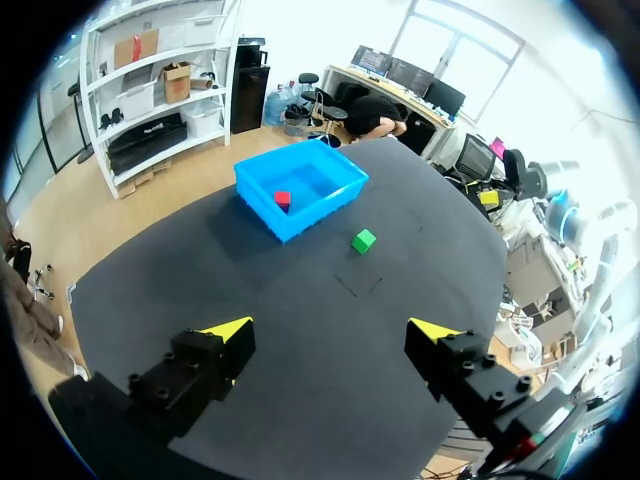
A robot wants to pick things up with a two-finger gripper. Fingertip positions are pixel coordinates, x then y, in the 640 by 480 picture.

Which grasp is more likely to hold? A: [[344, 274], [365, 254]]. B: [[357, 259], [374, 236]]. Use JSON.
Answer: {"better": "B", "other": "finger_hits_object"}

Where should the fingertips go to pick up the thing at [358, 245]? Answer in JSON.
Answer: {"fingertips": [[352, 235], [372, 252]]}

